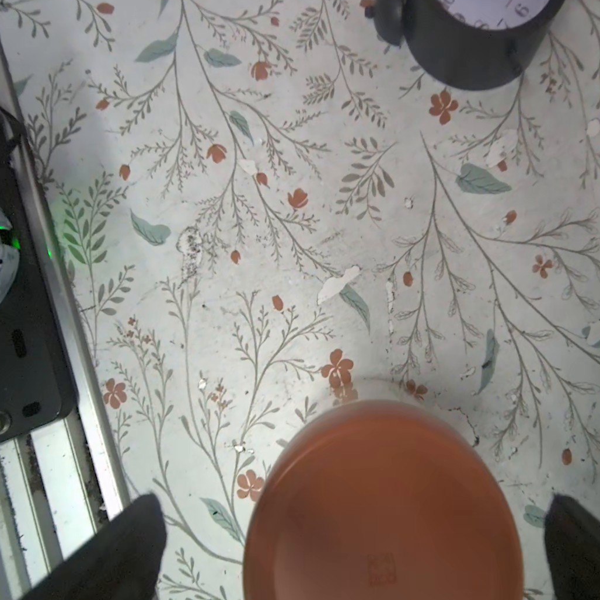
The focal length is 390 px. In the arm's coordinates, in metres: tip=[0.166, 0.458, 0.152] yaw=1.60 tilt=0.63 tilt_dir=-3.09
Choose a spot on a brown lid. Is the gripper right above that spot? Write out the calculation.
Brown lid: pixel (385, 561)
Going straight down, the gripper lands at: (358, 494)
Offset right in the picture ≈ 0.008 m
Offset up in the picture ≈ -0.017 m
Picture right, in the arm's axes = (cos(yaw), sin(yaw)) = (cos(1.60), sin(1.60)) = (-0.029, 1.000)
Picture up, in the arm's axes = (-sin(yaw), cos(yaw)) = (-1.000, -0.029)
Move = offset right · picture right + offset up · picture up = 0.008 · (-0.029, 1.000) + (-0.017) · (-1.000, -0.029) = (0.017, 0.008) m
Goal = tip + move = (0.166, 0.458) + (0.017, 0.008) = (0.183, 0.466) m
Distance to move = √(0.017² + 0.008²) = 0.019 m
Lined up (within 0.02 m)? 0.019 < 0.02, so yes
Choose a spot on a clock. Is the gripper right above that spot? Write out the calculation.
Clock: pixel (471, 11)
Going straight down, the gripper lands at: (358, 494)
Offset right in the picture ≈ 0.058 m
Offset up in the picture ≈ 0.213 m
Picture right, in the arm's axes = (cos(yaw), sin(yaw)) = (cos(1.60), sin(1.60)) = (-0.029, 1.000)
Picture up, in the arm's axes = (-sin(yaw), cos(yaw)) = (-1.000, -0.029)
Move = offset right · picture right + offset up · picture up = 0.058 · (-0.029, 1.000) + 0.213 · (-1.000, -0.029) = (-0.215, 0.052) m
Goal = tip + move = (0.166, 0.458) + (-0.215, 0.052) = (-0.049, 0.510) m
Distance to move = √((-0.215)² + 0.052²) = 0.221 m
Lined up (within 0.02 m)? 0.221 ≥ 0.02, so no
